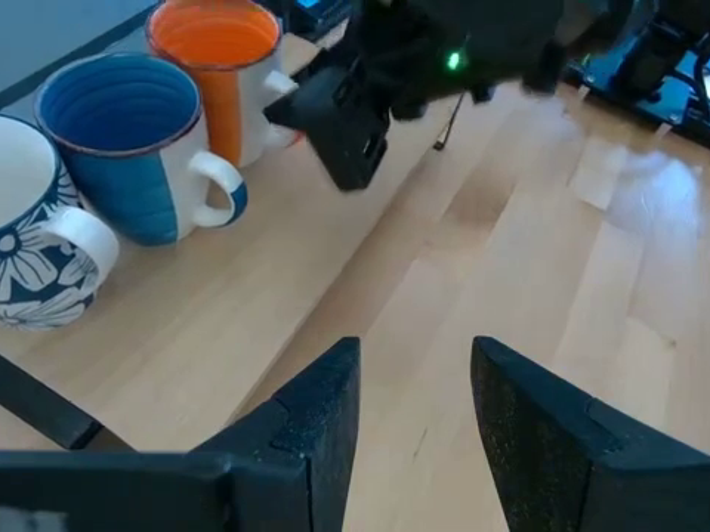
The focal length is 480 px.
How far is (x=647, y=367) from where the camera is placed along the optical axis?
0.393 metres

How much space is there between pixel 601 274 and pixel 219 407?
358mm

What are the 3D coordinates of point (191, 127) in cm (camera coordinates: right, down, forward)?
(-9.1, -7.7, 27.0)

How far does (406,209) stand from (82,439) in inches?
13.73

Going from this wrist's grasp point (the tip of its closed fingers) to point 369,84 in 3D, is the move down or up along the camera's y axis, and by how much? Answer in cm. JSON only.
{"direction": "up", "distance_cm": 10.9}

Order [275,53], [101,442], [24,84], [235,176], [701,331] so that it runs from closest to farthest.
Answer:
[101,442], [235,176], [275,53], [701,331], [24,84]

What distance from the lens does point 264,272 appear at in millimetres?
345

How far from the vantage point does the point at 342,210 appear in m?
0.386

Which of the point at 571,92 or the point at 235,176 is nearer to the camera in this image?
the point at 235,176

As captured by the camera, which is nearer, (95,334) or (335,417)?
(335,417)

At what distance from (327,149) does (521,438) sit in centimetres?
18.1

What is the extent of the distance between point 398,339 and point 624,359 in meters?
0.195

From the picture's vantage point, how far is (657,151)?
55.6 cm

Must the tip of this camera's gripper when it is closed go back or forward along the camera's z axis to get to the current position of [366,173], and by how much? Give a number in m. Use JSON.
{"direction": "forward", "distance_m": 0.131}

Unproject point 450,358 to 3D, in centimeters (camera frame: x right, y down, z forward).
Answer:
(7.5, 7.3, 37.5)

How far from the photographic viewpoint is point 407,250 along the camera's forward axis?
42.7 cm

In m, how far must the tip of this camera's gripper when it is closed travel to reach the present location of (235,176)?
0.213

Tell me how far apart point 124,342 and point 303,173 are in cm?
18.8

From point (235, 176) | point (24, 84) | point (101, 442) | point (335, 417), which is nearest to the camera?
point (335, 417)

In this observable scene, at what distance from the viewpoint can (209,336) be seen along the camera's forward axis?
1.023 feet

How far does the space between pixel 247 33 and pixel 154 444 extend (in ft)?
0.912

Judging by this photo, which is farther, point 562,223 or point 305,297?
point 562,223

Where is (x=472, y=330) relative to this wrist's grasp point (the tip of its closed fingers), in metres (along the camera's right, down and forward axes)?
(0.083, 0.033, 0.283)

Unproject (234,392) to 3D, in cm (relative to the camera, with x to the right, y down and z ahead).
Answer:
(-7.4, 7.8, 29.5)

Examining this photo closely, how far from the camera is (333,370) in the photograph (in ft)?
0.281

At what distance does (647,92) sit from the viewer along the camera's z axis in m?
0.569

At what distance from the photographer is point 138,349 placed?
0.301 m
